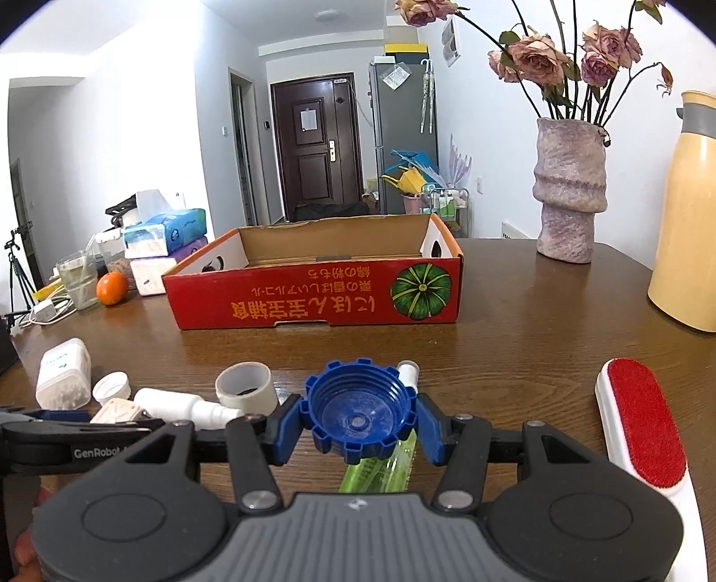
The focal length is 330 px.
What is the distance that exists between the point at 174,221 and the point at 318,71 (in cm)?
449.1

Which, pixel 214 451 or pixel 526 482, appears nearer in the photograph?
pixel 526 482

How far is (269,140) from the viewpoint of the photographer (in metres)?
3.863

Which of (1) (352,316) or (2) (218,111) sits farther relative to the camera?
(2) (218,111)

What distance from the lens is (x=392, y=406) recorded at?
0.141m

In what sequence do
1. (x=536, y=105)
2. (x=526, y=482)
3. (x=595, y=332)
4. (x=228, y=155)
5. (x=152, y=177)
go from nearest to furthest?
1. (x=526, y=482)
2. (x=595, y=332)
3. (x=536, y=105)
4. (x=152, y=177)
5. (x=228, y=155)

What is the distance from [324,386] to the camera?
143 millimetres

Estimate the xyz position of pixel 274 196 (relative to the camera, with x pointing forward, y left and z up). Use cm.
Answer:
(418.0, 114.9, 171.3)

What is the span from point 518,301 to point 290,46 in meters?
4.727

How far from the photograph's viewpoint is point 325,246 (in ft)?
1.728

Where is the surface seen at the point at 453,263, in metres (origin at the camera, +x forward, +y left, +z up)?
(0.297, -0.087, 0.056)

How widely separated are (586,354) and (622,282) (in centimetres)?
25.4

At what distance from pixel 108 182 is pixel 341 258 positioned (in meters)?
3.179

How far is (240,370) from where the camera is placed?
0.808 feet

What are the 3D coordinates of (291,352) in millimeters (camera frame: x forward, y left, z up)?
(307, 64, -27)

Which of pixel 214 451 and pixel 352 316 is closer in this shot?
pixel 214 451

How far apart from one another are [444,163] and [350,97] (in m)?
2.352

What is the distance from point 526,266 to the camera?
463 millimetres

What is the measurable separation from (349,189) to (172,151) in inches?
104.99

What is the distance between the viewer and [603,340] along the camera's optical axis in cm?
27.6

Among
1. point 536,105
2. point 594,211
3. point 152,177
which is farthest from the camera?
point 152,177

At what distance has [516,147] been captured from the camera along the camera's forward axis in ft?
3.693

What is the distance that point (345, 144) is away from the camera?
410.4cm
